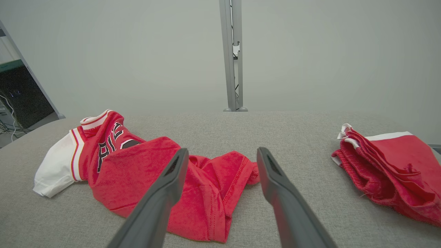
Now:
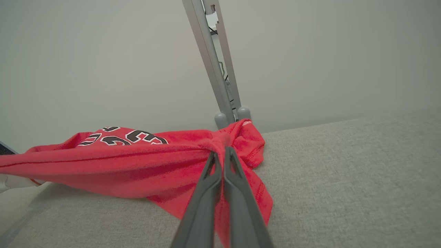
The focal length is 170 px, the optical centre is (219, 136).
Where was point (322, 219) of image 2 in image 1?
[255, 126]
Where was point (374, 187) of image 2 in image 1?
[277, 120]
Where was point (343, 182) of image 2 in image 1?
[267, 119]
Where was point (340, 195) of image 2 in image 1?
[264, 121]
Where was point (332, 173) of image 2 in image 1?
[263, 117]
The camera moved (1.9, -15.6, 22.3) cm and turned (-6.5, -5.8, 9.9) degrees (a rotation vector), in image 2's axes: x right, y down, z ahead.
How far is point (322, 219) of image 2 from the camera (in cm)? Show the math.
In image 1: (255, 126)
Lens distortion: small
With the camera's turn undone = (255, 126) rotated by (6.5, 5.8, -9.9) degrees = (270, 98)
Disparity in y = 98 − 219 = -121 px
Pixels from centre = 98 − 136 = -38 px
Depth = (focal length × move down − pixels from centre × move ahead) ÷ disparity = (170 × (-15.6) − (-38) × 22.3) ÷ (-121) = (-2652 − (-847.4)) ÷ (-121) = -1804.6 ÷ (-121) = 14.9 cm
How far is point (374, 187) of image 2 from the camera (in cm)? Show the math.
In image 1: (277, 120)
Lens distortion: too large to triangulate
Estimated depth ≈ 15.3 cm
